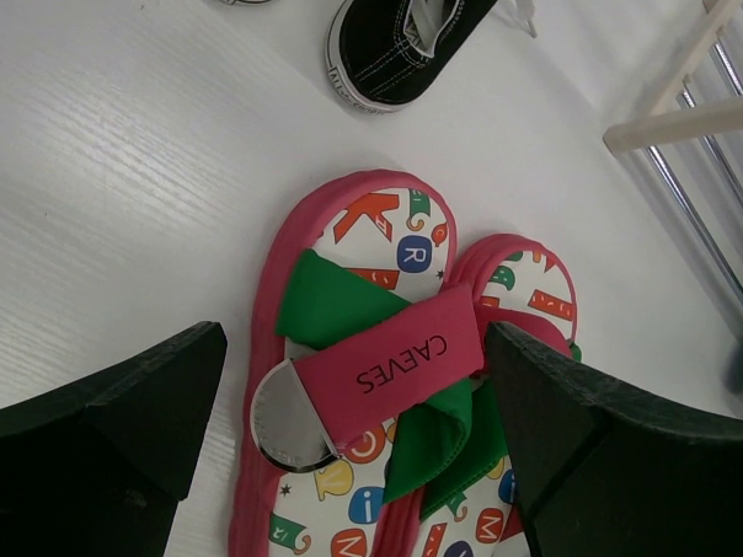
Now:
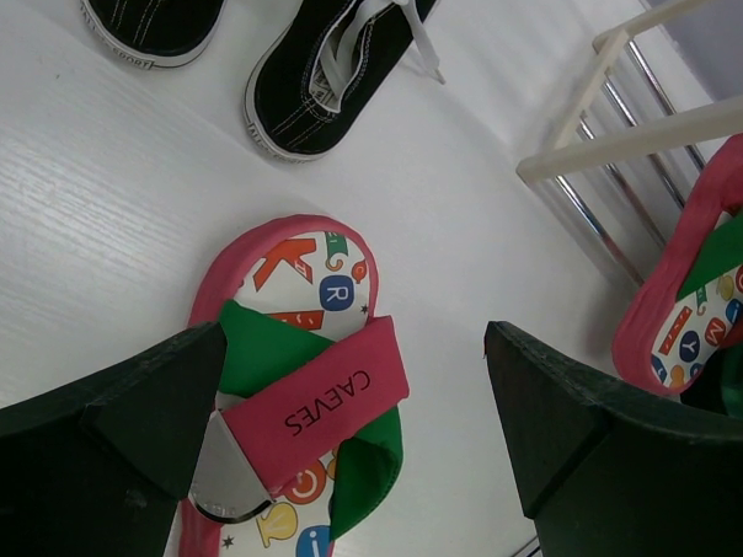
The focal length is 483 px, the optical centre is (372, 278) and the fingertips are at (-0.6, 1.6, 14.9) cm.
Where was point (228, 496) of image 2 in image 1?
[294, 445]
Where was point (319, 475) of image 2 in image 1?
[379, 437]
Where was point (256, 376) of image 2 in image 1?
[331, 329]
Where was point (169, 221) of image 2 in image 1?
[244, 166]
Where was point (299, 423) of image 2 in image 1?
[371, 381]
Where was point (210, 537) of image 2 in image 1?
[270, 483]
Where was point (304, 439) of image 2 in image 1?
[375, 398]
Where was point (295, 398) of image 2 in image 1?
[369, 357]
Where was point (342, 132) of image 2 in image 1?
[427, 82]
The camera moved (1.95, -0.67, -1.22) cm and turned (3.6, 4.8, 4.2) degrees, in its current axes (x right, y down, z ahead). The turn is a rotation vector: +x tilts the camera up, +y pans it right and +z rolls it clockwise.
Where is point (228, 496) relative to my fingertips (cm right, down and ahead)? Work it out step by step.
Same point in image 1: (294, 445)
Lens distortion: small
Without the rotation = (294, 445) rotated by (-3.6, -4.8, -4.2) degrees = (264, 490)
Parallax in x = 264 − 228 = 36 px
Pixels from centre = 264 − 372 = -108 px
Depth = (focal length × move right − pixels from centre × move ahead) ÷ parallax = (483 × 1.95 − (-108) × (-1.22)) ÷ 36 = (941.85 − 131.76) ÷ 36 = 810.09 ÷ 36 = 22.5 cm
Right of the camera = (x − centre x) × depth ÷ focal length = (228 − 372) × 22.5 ÷ 483 = -6.7 cm
Down from the camera = (y − centre y) × depth ÷ focal length = (496 − 278) × 22.5 ÷ 483 = 10.2 cm
Offset = (right, down, depth) − fingertips = (-6.7, 10.2, 22.5) − (-0.6, 1.6, 14.9) = (-6.1, 8.6, 7.6) cm
Between the fingers? no
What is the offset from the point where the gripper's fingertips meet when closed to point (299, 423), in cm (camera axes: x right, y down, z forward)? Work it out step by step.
Same point in image 1: (371, 381)
Lens distortion: small
Without the rotation = (371, 381) rotated by (-3.6, -4.8, -4.2) degrees = (339, 415)
Parallax in x = 339 − 299 = 40 px
Pixels from centre = 339 − 372 = -33 px
Depth = (focal length × move right − pixels from centre × move ahead) ÷ parallax = (483 × 1.95 − (-33) × (-1.22)) ÷ 40 = (941.85 − 40.26) ÷ 40 = 901.59 ÷ 40 = 22.5 cm
Right of the camera = (x − centre x) × depth ÷ focal length = (299 − 372) × 22.5 ÷ 483 = -3.4 cm
Down from the camera = (y − centre y) × depth ÷ focal length = (423 − 278) × 22.5 ÷ 483 = 6.8 cm
Offset = (right, down, depth) − fingertips = (-3.4, 6.8, 22.5) − (-0.6, 1.6, 14.9) = (-2.8, 5.2, 7.6) cm
Between the fingers? no
